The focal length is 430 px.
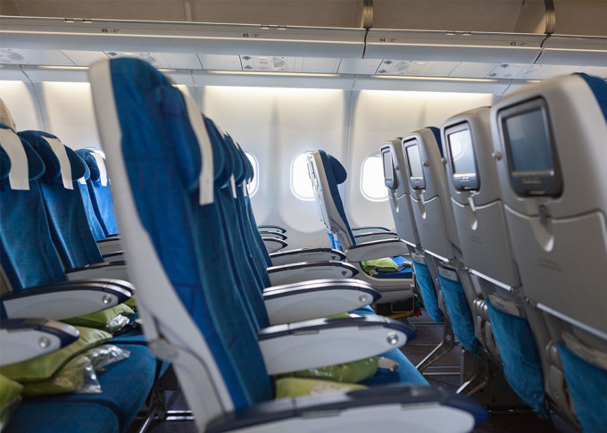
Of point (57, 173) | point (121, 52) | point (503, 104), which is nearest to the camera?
point (503, 104)

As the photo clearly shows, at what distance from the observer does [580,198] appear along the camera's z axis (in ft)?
3.82

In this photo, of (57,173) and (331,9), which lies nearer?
(57,173)

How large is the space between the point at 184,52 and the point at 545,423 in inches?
187

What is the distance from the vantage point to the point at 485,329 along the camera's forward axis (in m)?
2.23

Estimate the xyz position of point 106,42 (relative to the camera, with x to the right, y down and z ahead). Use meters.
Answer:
(-2.15, -1.90, 4.75)

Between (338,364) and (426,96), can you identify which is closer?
(338,364)

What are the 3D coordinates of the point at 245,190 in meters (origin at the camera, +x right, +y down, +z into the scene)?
(-0.39, -0.17, 2.93)

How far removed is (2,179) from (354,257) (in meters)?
2.65

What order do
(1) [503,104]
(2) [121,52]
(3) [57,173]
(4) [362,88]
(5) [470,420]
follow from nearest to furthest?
(5) [470,420]
(1) [503,104]
(3) [57,173]
(2) [121,52]
(4) [362,88]

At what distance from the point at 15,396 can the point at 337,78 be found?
6.03 metres

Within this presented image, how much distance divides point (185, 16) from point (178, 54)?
22.6 inches

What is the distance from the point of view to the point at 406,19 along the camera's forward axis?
18.8ft

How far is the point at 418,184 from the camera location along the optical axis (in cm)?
267

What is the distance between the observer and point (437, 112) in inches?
301

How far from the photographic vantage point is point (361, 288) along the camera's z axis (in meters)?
1.90

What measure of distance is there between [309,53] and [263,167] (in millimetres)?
2674

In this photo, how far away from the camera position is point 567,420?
1.68m

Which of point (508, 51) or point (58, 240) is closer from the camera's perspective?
point (58, 240)

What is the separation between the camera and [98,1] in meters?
5.53

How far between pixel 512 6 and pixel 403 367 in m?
5.81

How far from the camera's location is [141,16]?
5633mm

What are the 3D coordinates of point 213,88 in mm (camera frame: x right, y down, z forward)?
(-1468, -2088, 7113)
